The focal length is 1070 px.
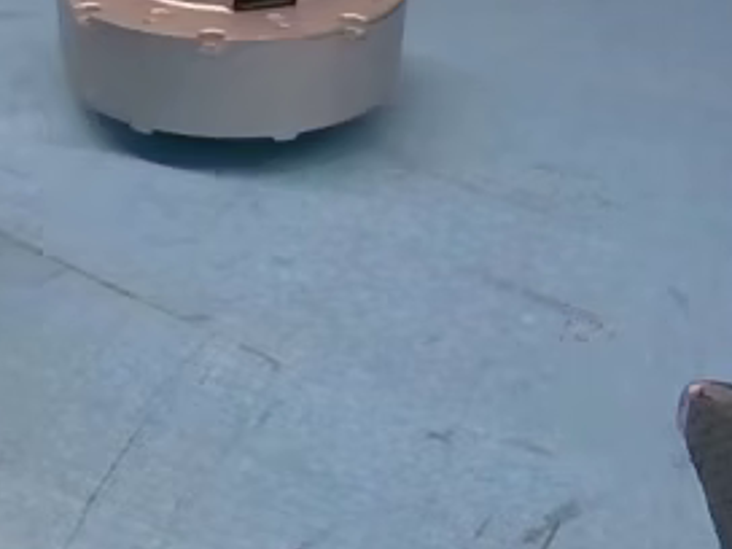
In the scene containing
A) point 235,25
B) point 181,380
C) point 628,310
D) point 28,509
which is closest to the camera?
point 28,509

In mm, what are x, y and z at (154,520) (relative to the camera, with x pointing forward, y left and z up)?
(174, 35, -41)

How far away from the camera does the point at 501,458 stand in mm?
196

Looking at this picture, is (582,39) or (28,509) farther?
(582,39)

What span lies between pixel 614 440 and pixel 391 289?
0.192 ft

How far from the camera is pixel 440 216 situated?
0.264 m

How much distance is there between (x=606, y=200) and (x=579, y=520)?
11.3cm

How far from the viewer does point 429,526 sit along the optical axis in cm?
18.0

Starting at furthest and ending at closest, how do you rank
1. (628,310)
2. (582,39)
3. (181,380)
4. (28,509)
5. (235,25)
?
(582,39) → (235,25) → (628,310) → (181,380) → (28,509)

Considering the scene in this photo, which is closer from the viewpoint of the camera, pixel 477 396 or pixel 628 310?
pixel 477 396

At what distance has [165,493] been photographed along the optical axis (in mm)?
179

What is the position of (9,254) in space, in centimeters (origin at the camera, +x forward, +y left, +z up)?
(23.3, 8.0, 0.5)

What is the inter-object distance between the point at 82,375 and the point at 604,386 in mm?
102

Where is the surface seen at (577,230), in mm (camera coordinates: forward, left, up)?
(265, -50, 10)

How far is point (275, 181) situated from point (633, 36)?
0.543ft

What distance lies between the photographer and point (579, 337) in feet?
0.752

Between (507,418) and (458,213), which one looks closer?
(507,418)

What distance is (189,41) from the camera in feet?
0.860

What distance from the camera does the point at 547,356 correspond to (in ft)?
0.731

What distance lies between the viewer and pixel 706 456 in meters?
0.104

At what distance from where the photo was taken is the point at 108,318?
0.218m

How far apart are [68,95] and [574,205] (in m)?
0.144

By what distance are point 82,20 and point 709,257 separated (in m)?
0.165
